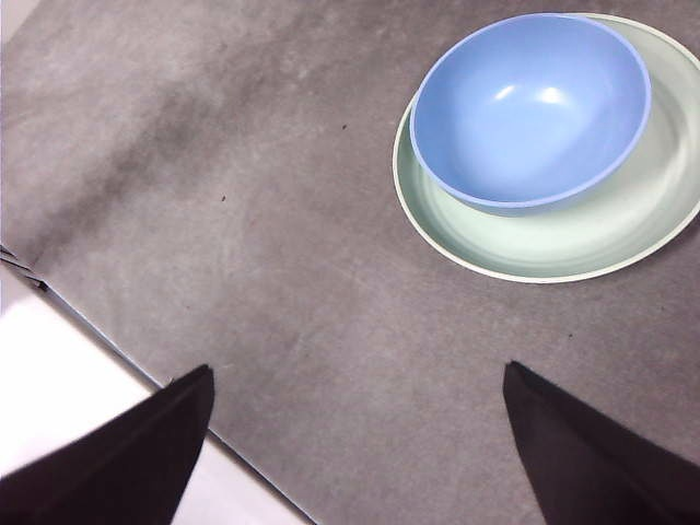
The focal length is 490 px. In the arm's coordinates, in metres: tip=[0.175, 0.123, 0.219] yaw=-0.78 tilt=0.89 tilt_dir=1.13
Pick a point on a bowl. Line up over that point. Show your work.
Bowl: at (525, 103)
Spot straight below the gripper: (488, 452)
Error right in the image ≈ 0.055 m
Error up in the image ≈ 0.239 m
Image right, in the arm's axes = (cos(yaw), sin(yaw)) = (cos(-0.78), sin(-0.78)) = (0.711, -0.703)
Image up, in the arm's axes = (-sin(yaw), cos(yaw)) = (0.703, 0.711)
Move = error right × image right + error up × image up = 0.055 × (0.711, -0.703) + 0.239 × (0.703, 0.711) = (0.207, 0.131) m
Target = tip + move = (0.175, 0.123) + (0.207, 0.131) = (0.382, 0.254) m
Length of the move = √(0.207² + 0.131²) = 0.245 m
Already lined up (within 0.02 m)? 0.245 ≥ 0.02, so no
